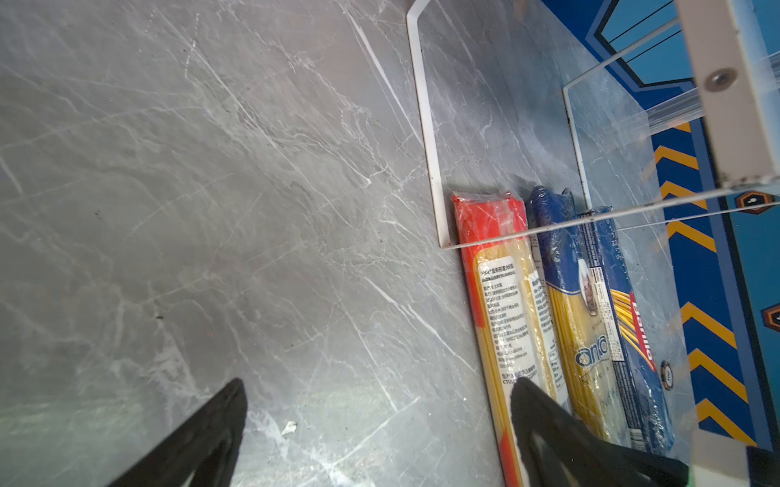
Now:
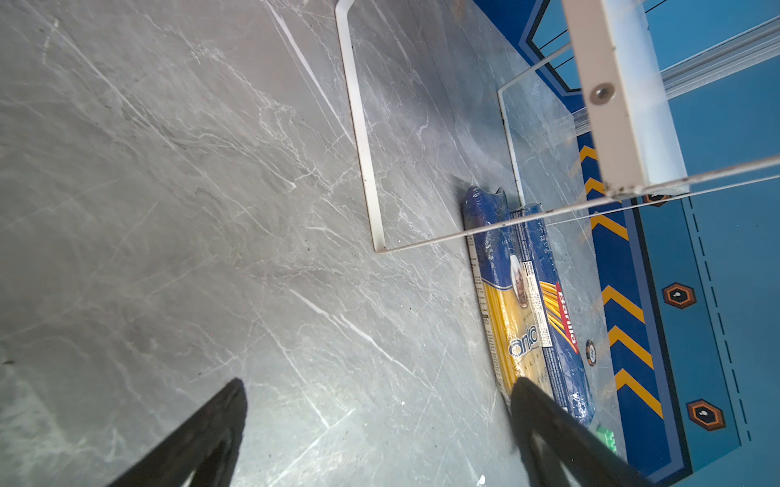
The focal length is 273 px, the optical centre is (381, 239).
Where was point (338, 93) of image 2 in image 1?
[408, 95]
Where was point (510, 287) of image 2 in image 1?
[577, 293]
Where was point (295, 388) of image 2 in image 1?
[368, 370]
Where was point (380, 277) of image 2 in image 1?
[444, 273]
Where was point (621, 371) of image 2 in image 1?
[704, 401]
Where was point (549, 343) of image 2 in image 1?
[620, 357]
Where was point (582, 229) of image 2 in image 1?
[657, 238]
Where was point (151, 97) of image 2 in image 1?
[259, 102]
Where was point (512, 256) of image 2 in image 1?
[580, 260]
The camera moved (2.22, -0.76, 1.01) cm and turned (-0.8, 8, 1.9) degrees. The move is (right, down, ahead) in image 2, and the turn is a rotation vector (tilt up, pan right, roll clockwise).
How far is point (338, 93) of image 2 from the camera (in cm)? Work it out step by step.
In image 1: (408, 95)
Lens distortion: small, but non-square pixels can throw off triangulation
Depth by eye ≈ 22.9 cm
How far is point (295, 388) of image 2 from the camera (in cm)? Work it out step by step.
In image 1: (368, 370)
Lens distortion: small, but non-square pixels can throw off triangulation
Depth by eye ≈ 17.1 cm
